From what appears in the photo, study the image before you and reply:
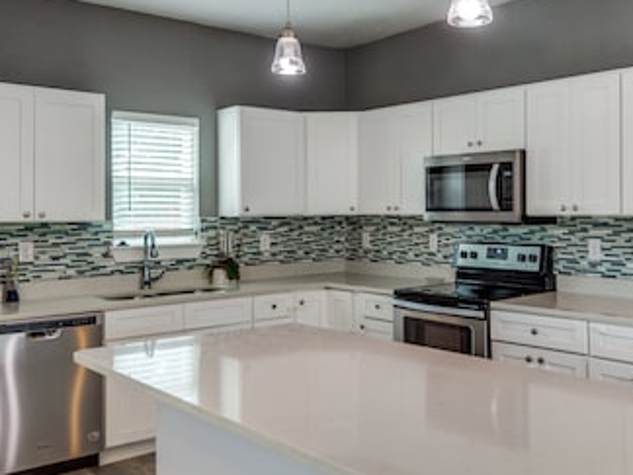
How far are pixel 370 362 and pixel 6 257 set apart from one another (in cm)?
278

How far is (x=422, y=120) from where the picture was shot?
4.50 meters

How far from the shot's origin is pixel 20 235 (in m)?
4.36

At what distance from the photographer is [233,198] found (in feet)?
16.2

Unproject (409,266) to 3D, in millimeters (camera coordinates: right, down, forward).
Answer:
(690, 213, 5131)

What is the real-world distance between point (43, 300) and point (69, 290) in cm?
17

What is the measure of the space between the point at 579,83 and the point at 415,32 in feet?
5.91

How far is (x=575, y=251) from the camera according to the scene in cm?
389

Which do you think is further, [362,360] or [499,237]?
[499,237]

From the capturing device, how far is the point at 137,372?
2318mm

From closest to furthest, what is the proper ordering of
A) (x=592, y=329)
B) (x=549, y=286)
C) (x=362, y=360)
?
(x=362, y=360)
(x=592, y=329)
(x=549, y=286)

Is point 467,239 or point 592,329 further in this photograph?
point 467,239

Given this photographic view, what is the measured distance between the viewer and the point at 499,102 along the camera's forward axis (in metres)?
3.95

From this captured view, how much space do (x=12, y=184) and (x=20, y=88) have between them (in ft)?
1.73

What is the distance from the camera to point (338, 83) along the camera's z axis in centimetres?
575

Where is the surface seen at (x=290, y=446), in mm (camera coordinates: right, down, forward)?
(-50, 451, 1573)

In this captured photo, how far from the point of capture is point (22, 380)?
3872 mm

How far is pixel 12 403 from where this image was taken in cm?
386

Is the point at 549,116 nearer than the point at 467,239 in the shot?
Yes

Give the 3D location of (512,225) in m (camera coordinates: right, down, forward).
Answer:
(1.20, -0.07, 4.16)

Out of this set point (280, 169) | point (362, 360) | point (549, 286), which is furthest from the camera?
point (280, 169)

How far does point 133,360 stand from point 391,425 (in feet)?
3.78

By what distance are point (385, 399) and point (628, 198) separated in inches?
82.0
